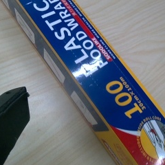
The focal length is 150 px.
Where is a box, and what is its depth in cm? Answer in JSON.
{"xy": [100, 78], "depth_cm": 12.7}
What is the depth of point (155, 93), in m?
0.204
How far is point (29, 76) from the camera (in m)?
0.165
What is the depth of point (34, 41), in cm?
16.4
